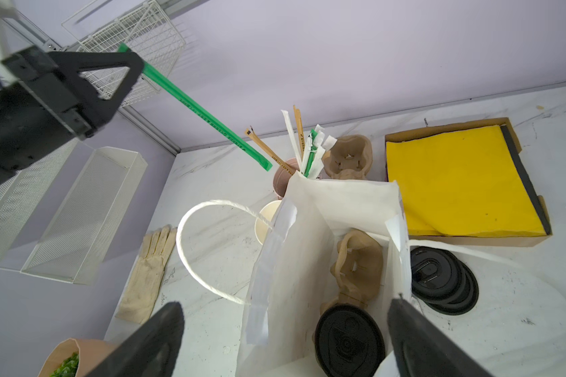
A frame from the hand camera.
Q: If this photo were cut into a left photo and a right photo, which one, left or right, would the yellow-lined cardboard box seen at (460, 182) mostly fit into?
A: right
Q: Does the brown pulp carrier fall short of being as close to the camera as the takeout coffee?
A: yes
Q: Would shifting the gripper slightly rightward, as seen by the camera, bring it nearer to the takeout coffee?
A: yes
